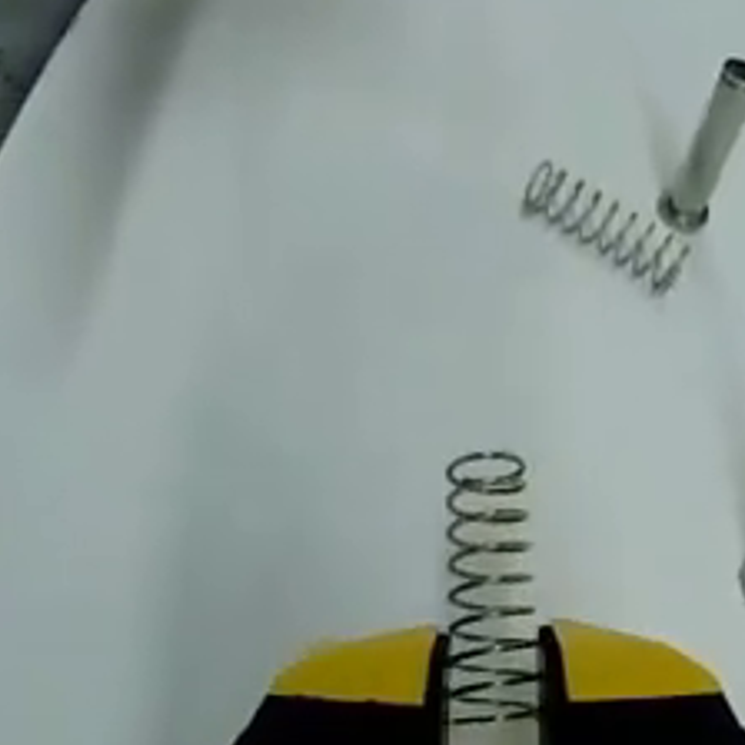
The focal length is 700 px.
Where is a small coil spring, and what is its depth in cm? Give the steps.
Pixel: (570, 204)
Edges: (528, 177), (677, 272)
Size in pixels = √((677 − 528)² + (272 − 177)²) = 177 px
Physical size ≈ 5.6 cm
Depth = focal length × physical size ÷ size in pixels = 700 × 5.6 ÷ 177 = 22.1 cm
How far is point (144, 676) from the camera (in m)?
0.130
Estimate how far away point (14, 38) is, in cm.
24.4
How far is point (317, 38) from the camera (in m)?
0.256
